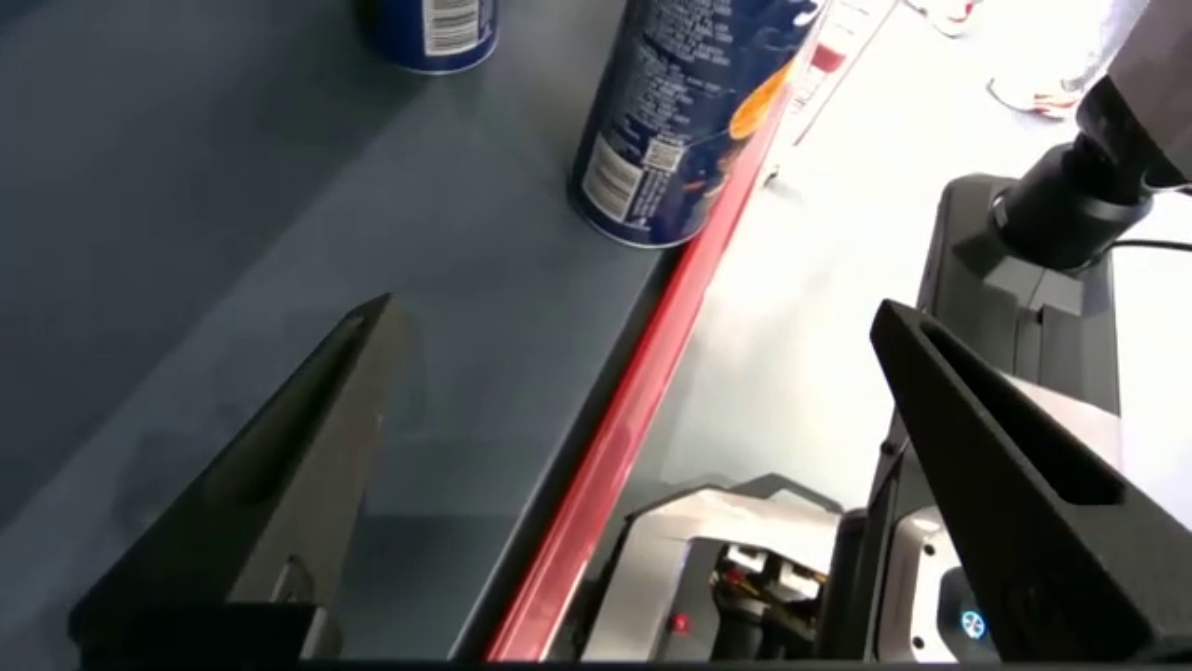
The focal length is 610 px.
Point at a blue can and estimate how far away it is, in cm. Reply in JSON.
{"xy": [704, 53], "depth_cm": 18.2}
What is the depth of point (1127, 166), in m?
0.413
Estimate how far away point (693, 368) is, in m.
1.295
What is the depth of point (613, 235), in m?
0.259
